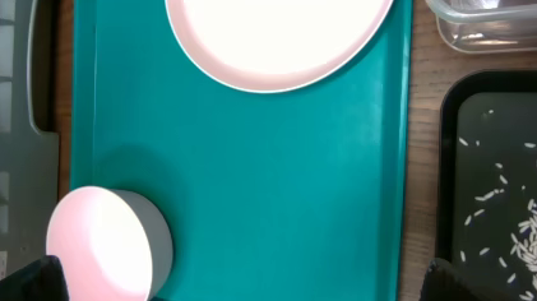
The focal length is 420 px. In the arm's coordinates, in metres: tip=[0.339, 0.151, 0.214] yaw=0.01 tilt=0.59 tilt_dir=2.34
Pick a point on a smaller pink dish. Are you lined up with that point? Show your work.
Smaller pink dish: pixel (110, 244)
Going straight down, the gripper lands at: (370, 174)
Error right in the image ≈ -0.235 m
Error up in the image ≈ -0.080 m
Image right, in the arm's axes = (cos(yaw), sin(yaw)) = (cos(0.01), sin(0.01)) = (1.000, 0.010)
Image up, in the arm's axes = (-sin(yaw), cos(yaw)) = (-0.010, 1.000)
Move = error right · image right + error up · image up = -0.235 · (1.000, 0.010) + (-0.080) · (-0.010, 1.000) = (-0.234, -0.082) m
Target = tip + move = (0.339, 0.151) + (-0.234, -0.082) = (0.105, 0.069) m
Length of the move = √((-0.234)² + (-0.082)²) = 0.248 m
Lined up (within 0.02 m)? 0.248 ≥ 0.02, so no
